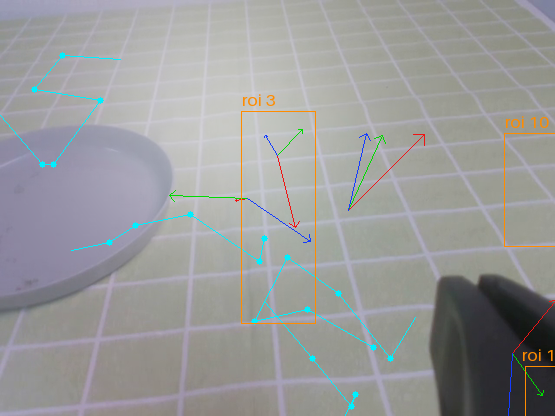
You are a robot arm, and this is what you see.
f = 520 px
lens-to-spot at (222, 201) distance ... 36.3 centimeters
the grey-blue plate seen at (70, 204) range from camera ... 36.5 centimeters
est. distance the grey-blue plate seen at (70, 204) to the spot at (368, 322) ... 21.9 centimeters
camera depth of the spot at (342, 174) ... 38.2 centimeters
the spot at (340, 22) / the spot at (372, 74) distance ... 13.3 centimeters
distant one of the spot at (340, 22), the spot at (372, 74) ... the spot at (340, 22)
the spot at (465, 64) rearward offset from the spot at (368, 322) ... 22.8 centimeters
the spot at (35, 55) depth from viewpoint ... 56.7 centimeters
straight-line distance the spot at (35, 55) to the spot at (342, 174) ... 38.4 centimeters
